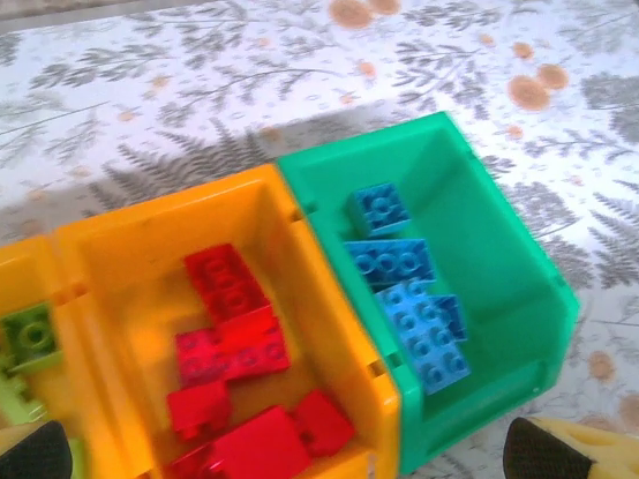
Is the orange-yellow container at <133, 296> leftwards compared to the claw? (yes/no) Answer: Yes
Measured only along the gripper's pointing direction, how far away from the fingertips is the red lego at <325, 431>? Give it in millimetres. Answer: Roughly 111 millimetres
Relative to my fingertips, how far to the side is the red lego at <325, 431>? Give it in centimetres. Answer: Right: 2.4 centimetres
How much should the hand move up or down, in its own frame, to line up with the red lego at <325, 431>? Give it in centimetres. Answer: Down: 10.8 centimetres
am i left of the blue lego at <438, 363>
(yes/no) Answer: Yes
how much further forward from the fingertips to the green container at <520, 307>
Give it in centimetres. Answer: Roughly 16.7 centimetres
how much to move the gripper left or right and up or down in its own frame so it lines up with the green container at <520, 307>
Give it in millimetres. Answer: Right: 146 millimetres, down: 63 millimetres
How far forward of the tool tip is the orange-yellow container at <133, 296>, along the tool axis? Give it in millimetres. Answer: Roughly 178 millimetres
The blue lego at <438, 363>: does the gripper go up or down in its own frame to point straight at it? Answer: Down
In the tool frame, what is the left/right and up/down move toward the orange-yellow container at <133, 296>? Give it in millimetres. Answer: Left: 93 millimetres, down: 62 millimetres
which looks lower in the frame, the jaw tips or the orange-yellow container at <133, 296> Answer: The jaw tips
